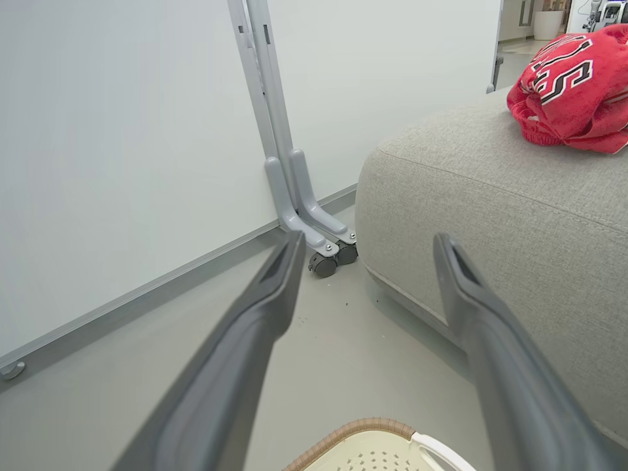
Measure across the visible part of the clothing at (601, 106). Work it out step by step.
Real span: about 12.5 cm
Opposite edges: (590, 32), (609, 153)
Span in the image = sqrt((609 - 590)^2 + (153 - 32)^2) = 122 px
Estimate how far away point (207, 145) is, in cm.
63.0
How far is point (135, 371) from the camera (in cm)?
55.9
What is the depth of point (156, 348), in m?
0.595
